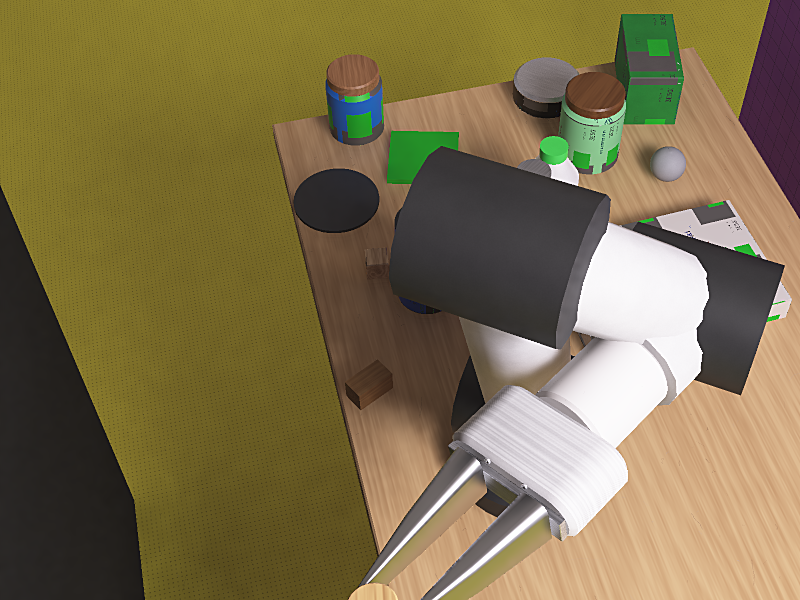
how far away is the block at (369,384) from the jar at (354,100)
Answer in feet. Number only. 1.2
The spot at (675,108) or the block at (369,384): which one is farther away from the camera? spot at (675,108)
what depth is the spot at (186,502) at
Answer in feet. Number only. 6.9
What is the distance between the camera and the jar at (354,100)? Answer in feet. Number only. 4.6
Under 7 feet from the camera, the ball at (668,164)? Yes.
If you measured from the camera, would the spot at (159,249) or the spot at (639,170) be closer? spot at (639,170)
Quick check: how far is the spot at (675,108) from the spot at (639,170)? Answer in feet. Number only. 0.3
The ball at (668,164) to the spot at (186,502), how far? Answer in feet. Number only. 3.7
